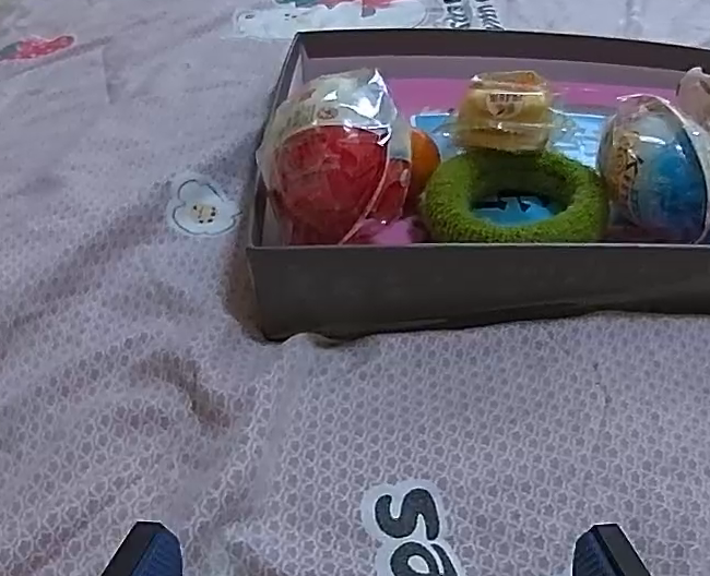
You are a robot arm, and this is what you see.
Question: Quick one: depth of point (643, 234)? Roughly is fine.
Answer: Depth: 24 cm.

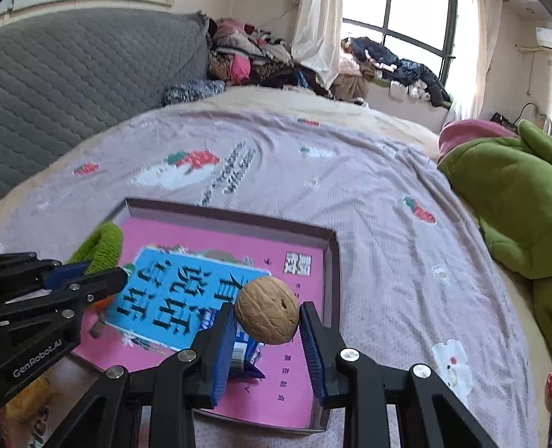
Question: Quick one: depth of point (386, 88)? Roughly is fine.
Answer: Depth: 207 cm.

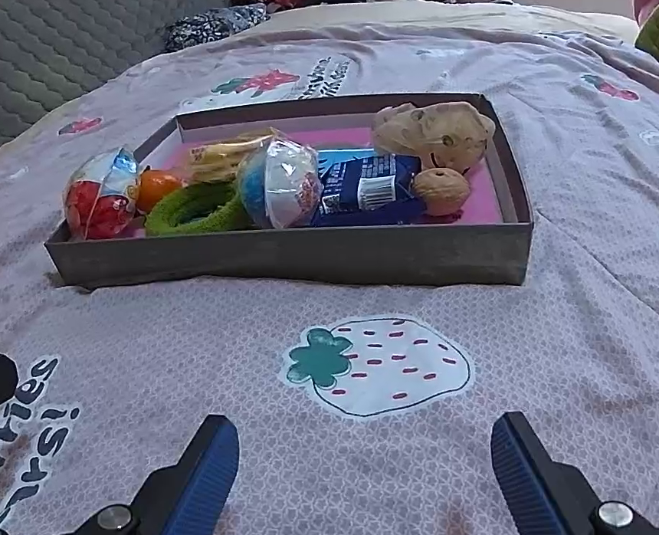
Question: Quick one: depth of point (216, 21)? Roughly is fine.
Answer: Depth: 119 cm.

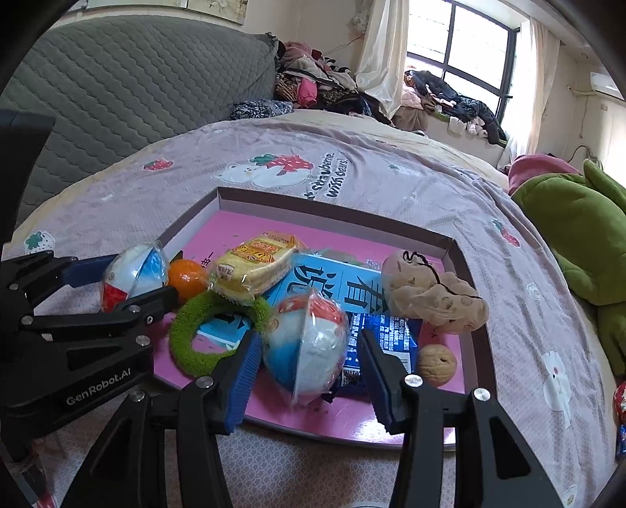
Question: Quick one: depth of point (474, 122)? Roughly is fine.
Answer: Depth: 171 cm.

